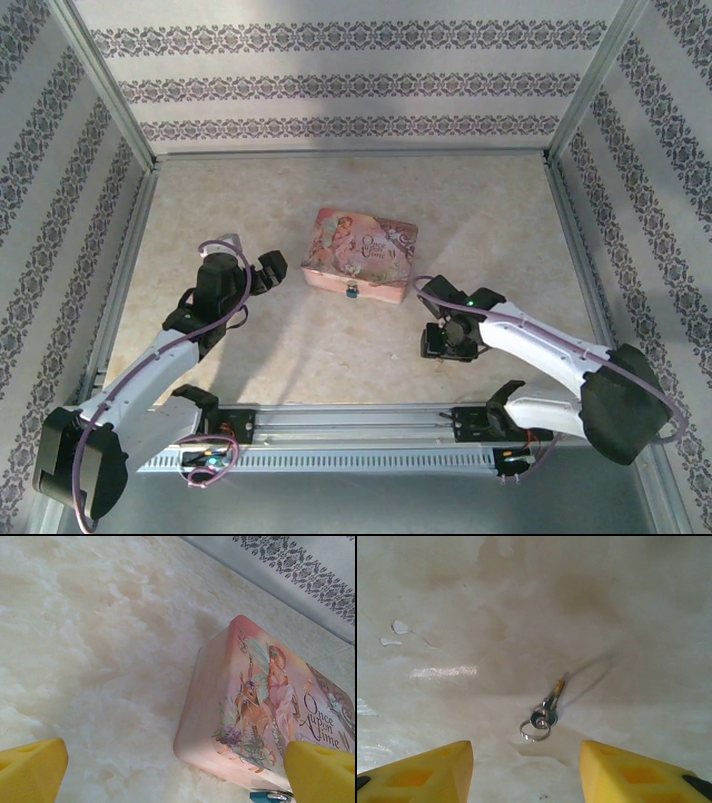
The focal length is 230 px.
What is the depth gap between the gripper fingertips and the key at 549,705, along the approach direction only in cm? 2.6cm.
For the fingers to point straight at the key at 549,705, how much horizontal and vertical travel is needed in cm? Right 1.2cm, up 0.4cm.
